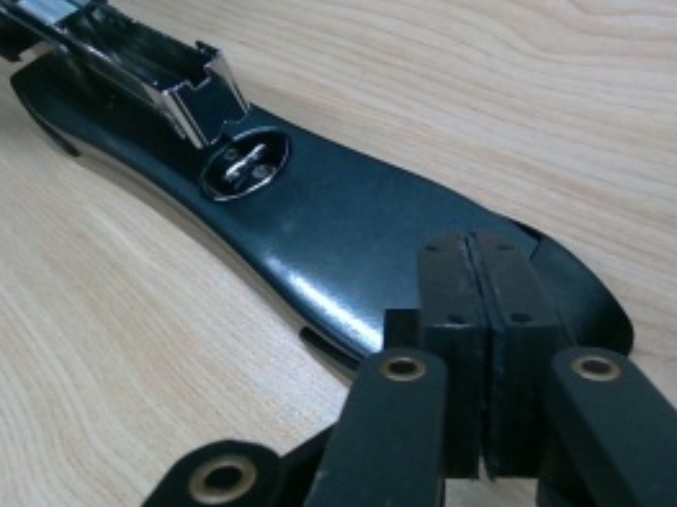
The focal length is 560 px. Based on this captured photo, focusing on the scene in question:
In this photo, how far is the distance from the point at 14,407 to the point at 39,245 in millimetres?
57

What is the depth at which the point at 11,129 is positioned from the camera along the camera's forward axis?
245mm

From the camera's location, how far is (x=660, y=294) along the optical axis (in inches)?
4.62

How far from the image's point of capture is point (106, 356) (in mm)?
157

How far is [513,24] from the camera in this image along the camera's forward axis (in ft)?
0.63

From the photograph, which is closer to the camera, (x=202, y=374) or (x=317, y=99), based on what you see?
(x=202, y=374)

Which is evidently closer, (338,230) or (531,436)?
(531,436)

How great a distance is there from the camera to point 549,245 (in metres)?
0.12

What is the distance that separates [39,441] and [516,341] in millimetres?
129

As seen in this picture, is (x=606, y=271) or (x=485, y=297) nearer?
(x=485, y=297)

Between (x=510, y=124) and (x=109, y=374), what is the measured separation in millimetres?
130

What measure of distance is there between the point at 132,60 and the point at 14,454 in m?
0.10

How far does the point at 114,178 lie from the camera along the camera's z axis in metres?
0.20

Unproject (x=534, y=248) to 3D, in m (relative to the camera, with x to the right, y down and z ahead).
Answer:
(0.042, -0.001, 0.116)

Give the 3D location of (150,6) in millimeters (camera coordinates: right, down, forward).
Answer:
(-90, -120, 282)

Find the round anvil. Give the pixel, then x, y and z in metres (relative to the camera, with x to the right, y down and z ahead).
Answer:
(245, 165), at (-0.025, -0.024, 0.160)

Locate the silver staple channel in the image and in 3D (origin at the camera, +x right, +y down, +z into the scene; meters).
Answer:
[119,42], at (-0.062, -0.061, 0.168)

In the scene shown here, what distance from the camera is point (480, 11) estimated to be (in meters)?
0.20

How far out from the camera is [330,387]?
5.13 inches
